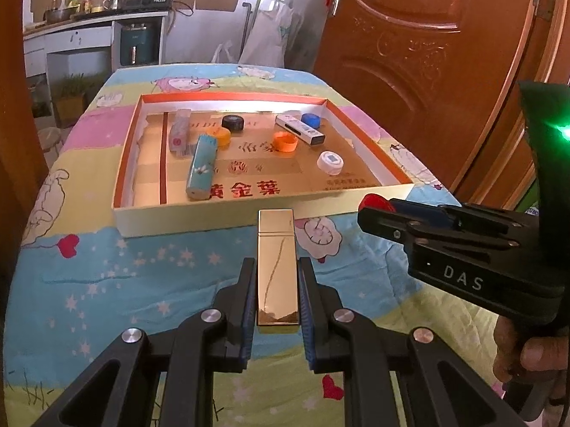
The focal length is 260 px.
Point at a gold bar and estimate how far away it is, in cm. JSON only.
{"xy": [276, 266], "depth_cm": 11.2}
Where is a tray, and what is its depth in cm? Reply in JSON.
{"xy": [213, 222], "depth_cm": 20.3}
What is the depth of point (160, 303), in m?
0.152
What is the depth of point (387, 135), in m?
0.455
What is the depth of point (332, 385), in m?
0.133
